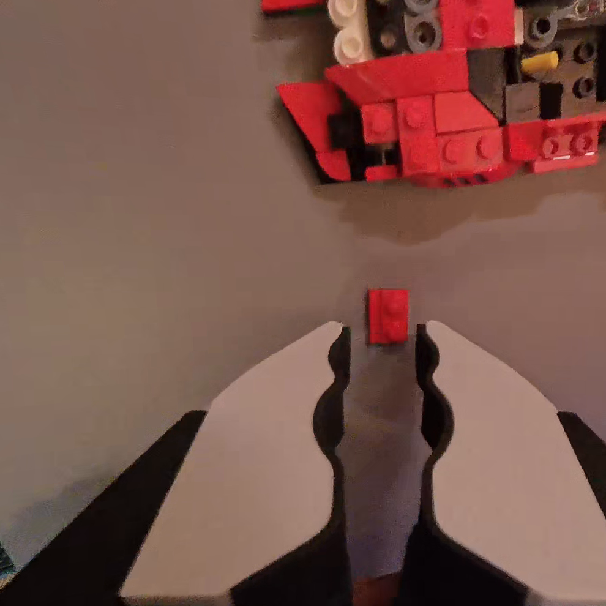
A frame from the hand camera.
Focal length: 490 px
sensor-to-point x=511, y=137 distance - 11 cm
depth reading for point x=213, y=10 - 14 cm
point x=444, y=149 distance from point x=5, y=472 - 17 cm
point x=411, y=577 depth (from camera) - 17 cm
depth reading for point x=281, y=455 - 8 cm
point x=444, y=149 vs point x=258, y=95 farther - point x=258, y=95
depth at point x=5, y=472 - 18 cm
